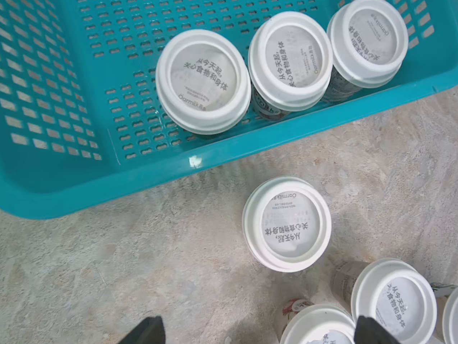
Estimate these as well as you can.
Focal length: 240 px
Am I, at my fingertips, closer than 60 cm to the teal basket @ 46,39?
Yes
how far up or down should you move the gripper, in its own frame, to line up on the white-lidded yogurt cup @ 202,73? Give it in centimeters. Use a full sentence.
The up/down move of the end effector in its own frame that lines it up with the white-lidded yogurt cup @ 202,73 is 7.7 cm up.
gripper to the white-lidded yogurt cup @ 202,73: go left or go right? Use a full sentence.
To line up with the white-lidded yogurt cup @ 202,73, the gripper must shift left.
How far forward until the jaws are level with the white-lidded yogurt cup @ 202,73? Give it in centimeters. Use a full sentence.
In the gripper's forward direction, the gap from the tips to the white-lidded yogurt cup @ 202,73 measures 13.8 cm.
